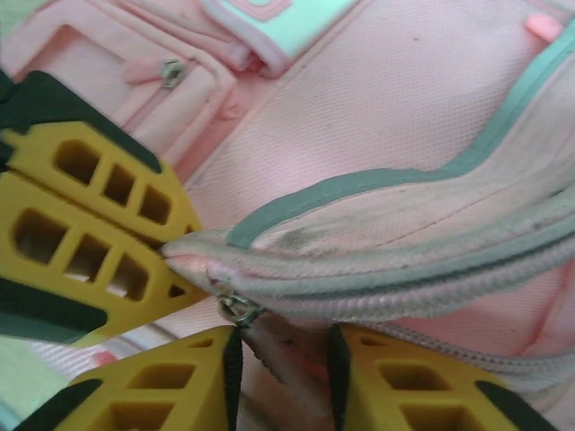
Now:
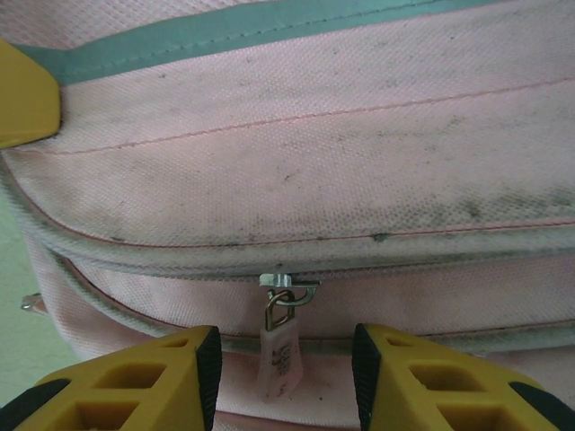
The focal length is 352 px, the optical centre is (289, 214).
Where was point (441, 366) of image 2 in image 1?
on the gripper
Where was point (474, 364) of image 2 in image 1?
on the gripper
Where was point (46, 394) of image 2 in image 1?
on the gripper
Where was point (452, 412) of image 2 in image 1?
on the gripper
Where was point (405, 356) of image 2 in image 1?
on the gripper
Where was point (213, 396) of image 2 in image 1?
on the gripper
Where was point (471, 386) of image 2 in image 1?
on the gripper
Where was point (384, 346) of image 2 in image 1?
on the gripper
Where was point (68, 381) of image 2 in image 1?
on the gripper
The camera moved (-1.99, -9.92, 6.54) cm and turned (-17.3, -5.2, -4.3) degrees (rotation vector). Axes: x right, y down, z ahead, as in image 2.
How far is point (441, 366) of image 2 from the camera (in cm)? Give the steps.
Match in image 1: it moves with the camera, so can't triangulate
Depth ≈ 7.1 cm
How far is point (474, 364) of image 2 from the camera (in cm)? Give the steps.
Match in image 1: it moves with the camera, so can't triangulate
Depth ≈ 7.0 cm
